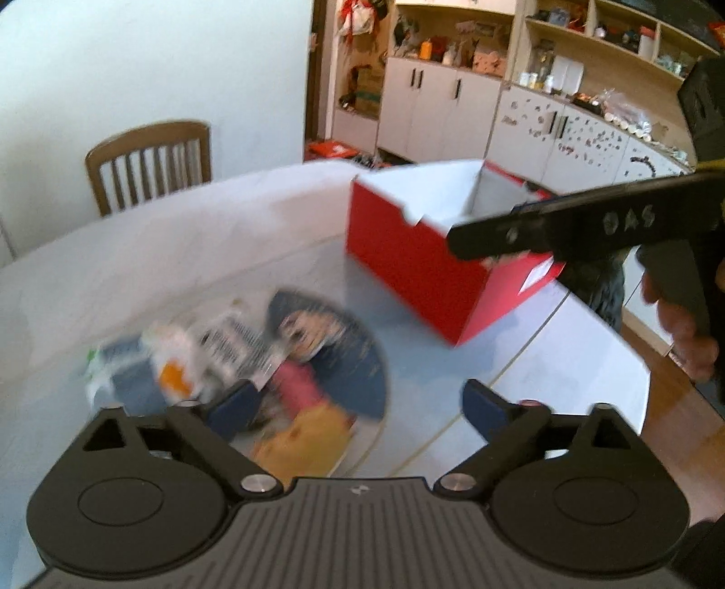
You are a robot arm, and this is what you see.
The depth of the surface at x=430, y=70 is 194 cm.
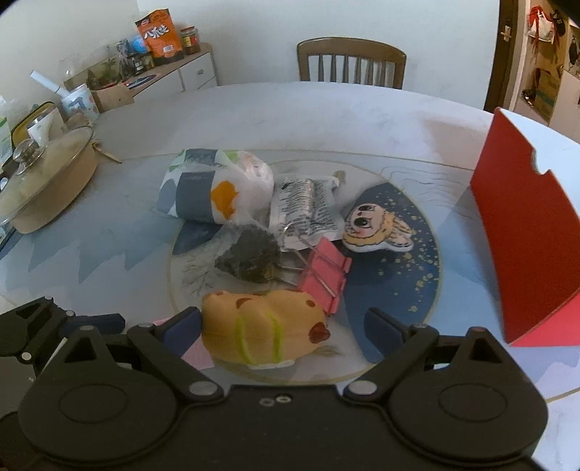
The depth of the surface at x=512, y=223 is 17 cm.
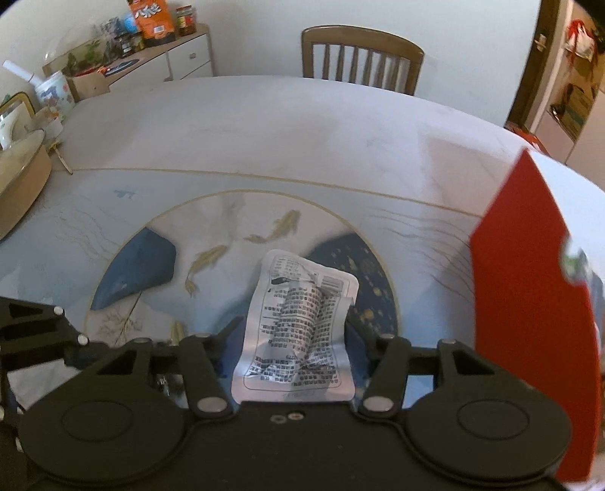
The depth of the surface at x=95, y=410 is 4 cm.
